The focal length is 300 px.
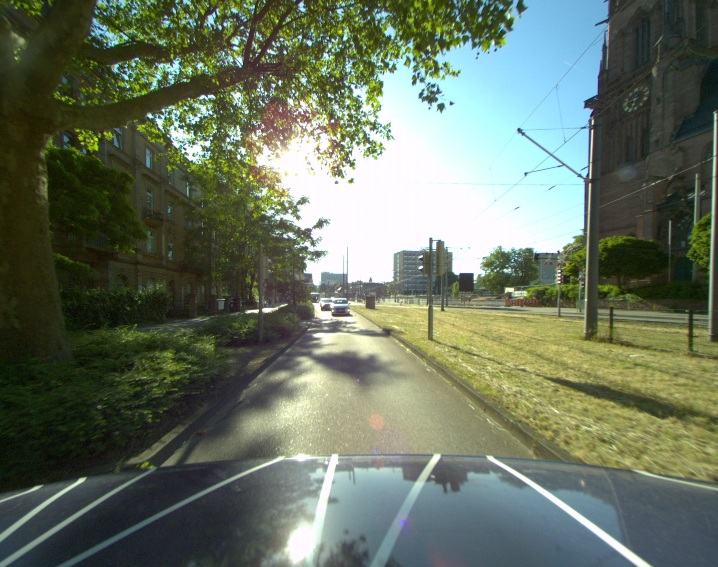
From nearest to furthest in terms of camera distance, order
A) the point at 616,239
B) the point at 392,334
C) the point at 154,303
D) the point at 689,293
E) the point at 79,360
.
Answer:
the point at 79,360
the point at 392,334
the point at 154,303
the point at 689,293
the point at 616,239

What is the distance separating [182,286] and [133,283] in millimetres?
7406

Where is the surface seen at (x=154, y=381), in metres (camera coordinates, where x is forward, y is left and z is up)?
(3.31, 2.43, -1.16)

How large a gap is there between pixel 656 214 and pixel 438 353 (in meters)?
47.0

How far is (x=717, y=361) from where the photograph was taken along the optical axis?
7.36m

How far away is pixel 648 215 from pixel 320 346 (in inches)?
1868

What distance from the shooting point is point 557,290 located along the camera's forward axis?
42.1 m

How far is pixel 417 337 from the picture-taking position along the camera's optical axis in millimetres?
10978

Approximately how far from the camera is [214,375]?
442cm

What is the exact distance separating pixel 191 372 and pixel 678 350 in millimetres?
11952

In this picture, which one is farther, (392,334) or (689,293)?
(689,293)

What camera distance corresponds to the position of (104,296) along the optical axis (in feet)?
38.2

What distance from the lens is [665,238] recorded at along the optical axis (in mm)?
39229

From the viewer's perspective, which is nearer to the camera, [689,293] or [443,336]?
[443,336]

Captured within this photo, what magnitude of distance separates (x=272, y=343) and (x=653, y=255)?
37327 millimetres

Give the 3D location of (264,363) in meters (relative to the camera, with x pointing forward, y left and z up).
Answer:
(7.31, 2.40, -2.01)

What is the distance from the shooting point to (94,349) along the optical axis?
433cm

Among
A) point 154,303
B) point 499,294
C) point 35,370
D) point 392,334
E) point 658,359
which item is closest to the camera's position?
point 35,370

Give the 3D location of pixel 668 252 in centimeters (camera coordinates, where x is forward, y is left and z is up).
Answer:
(3178, -2942, 279)

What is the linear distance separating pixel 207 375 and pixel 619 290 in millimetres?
42024

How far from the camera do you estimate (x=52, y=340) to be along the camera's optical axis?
3.33 meters

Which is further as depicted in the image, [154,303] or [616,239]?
[616,239]

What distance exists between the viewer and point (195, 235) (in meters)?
29.8
